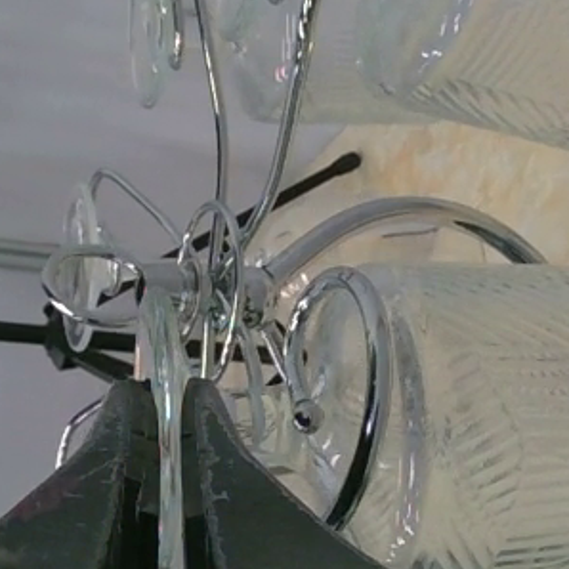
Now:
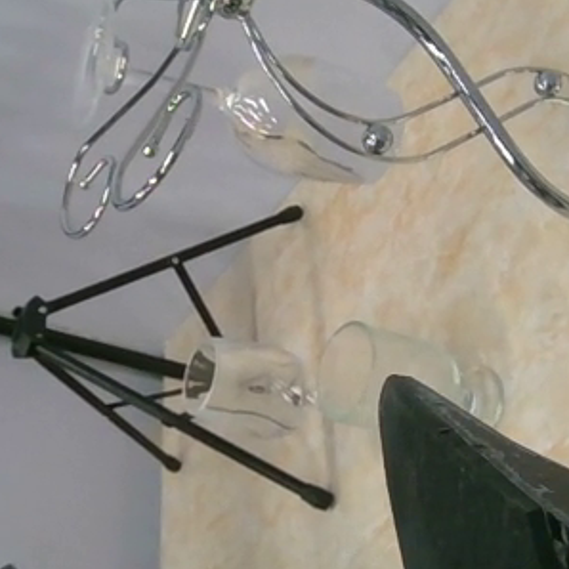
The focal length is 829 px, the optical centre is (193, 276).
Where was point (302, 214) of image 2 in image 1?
[360, 163]
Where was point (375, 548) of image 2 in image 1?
out of view
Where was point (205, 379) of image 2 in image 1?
hidden
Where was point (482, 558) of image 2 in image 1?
on the gripper
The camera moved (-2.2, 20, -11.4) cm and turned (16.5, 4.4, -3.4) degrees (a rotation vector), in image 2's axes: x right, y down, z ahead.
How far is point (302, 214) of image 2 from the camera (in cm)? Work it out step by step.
In image 1: (360, 163)
Lens distortion: small
Corrected for the turn = (360, 163) rotated by (-16.5, -4.4, 3.4) degrees = (294, 412)
Disparity in y = 412 − 214 = 198 px
Pixels from centre = 412 − 276 = 136 px
Depth = (focal length × move down − pixels from centre × move ahead) ÷ disparity = (829 × 20 − 136 × (-11.4)) ÷ 198 = (16580 − (-1550.4)) ÷ 198 = 18130.4 ÷ 198 = 91.6 cm
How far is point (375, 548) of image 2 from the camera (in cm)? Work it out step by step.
In image 1: out of view, so can't triangulate
Depth by eye ≈ 64.9 cm
